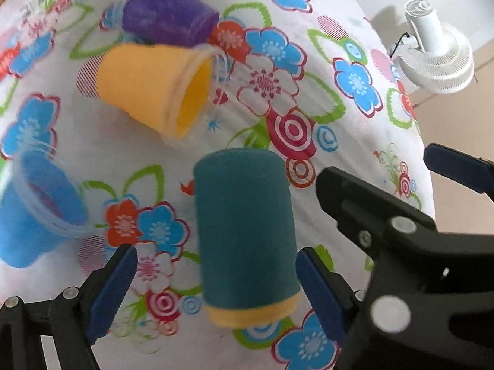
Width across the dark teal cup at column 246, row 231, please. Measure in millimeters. 61 mm
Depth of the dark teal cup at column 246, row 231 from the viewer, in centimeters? 12.7 cm
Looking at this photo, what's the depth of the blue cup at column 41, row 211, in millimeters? 102 mm
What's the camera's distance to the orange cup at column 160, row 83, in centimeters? 12.4 cm
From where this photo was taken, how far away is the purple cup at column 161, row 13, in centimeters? 14.9 cm
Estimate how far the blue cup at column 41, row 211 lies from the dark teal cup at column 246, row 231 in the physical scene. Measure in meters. 0.119 m
